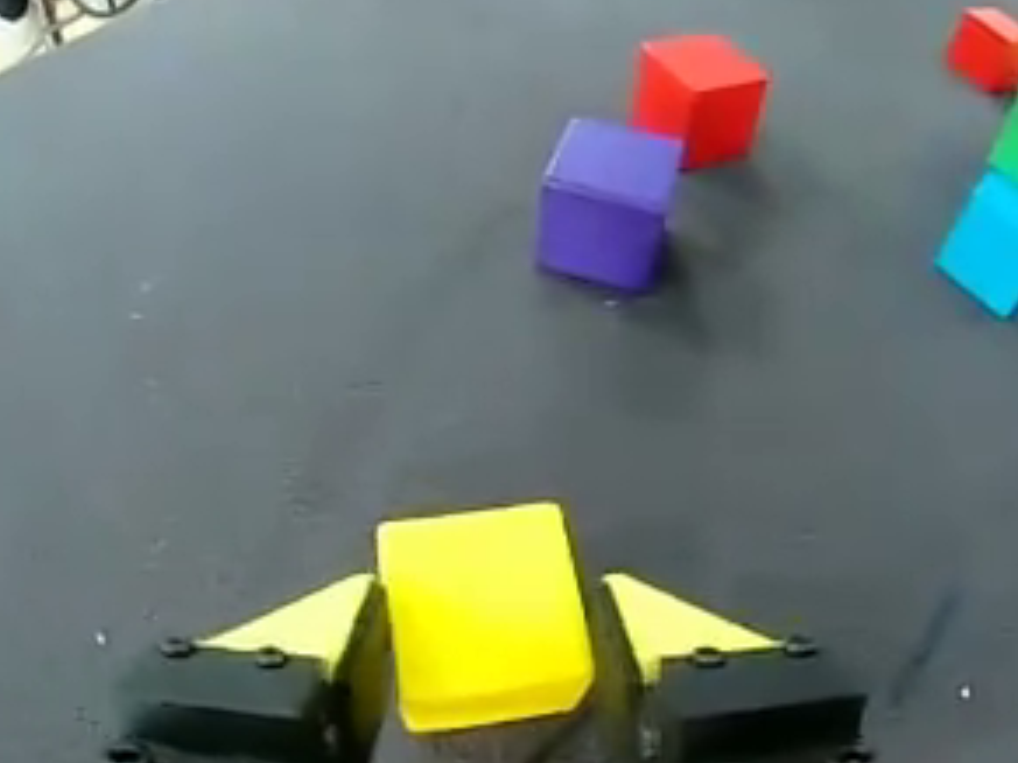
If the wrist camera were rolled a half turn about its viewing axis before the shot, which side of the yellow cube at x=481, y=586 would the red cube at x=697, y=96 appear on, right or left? left
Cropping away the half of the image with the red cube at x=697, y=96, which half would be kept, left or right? left
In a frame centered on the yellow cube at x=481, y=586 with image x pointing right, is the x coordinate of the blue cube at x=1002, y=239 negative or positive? positive
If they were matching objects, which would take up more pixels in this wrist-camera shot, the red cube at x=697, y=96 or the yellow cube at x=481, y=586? the yellow cube
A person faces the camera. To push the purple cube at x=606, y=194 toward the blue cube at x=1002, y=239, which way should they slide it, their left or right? left
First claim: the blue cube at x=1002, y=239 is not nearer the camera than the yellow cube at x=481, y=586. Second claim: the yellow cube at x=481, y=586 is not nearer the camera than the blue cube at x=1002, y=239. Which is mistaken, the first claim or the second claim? the second claim
